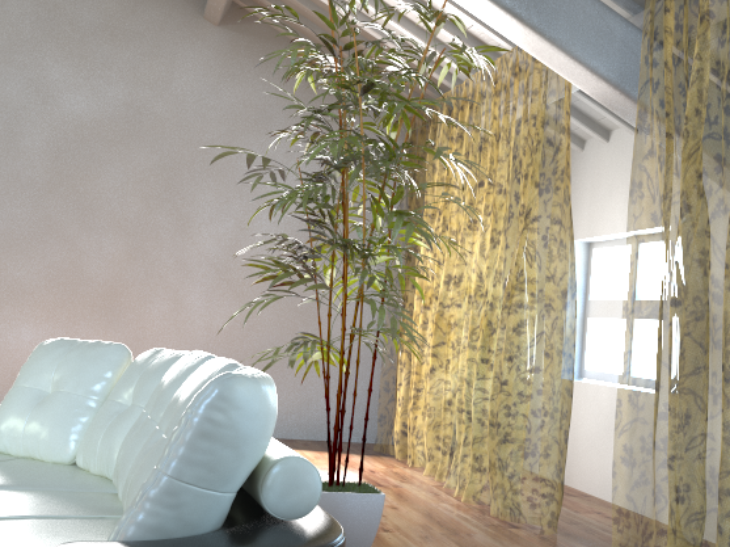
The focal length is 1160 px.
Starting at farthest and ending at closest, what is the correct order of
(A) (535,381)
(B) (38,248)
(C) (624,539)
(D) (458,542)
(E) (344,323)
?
(A) (535,381) > (C) (624,539) > (B) (38,248) > (D) (458,542) > (E) (344,323)

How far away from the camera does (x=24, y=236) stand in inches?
353

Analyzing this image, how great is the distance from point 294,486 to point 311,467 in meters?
0.05

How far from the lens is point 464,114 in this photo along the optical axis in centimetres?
2239

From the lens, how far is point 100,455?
369 centimetres

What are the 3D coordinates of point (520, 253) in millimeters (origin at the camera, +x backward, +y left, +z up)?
(-21072, -2847, 357)

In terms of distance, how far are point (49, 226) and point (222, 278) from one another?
4.40 feet

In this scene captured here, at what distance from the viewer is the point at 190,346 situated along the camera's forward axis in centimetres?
918

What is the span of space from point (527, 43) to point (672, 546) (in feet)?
27.0

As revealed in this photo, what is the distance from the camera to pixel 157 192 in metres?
9.16

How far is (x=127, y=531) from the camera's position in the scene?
82.8 inches

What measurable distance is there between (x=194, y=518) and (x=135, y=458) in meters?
0.79

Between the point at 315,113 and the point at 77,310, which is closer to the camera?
the point at 315,113

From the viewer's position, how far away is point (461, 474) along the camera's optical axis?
70.2 feet

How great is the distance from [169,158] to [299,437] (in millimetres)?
2412

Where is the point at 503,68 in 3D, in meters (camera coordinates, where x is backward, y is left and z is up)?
(-12.73, -1.54, 2.27)

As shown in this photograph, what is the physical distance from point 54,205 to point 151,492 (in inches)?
285

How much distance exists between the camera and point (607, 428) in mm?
6989

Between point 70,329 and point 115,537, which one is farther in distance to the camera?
point 70,329

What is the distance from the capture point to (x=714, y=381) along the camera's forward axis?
9.00 meters

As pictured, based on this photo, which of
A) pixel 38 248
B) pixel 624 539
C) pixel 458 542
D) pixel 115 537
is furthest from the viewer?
pixel 624 539

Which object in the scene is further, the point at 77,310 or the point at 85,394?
the point at 77,310

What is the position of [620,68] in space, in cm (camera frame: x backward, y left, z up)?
(-513, -115, 92)
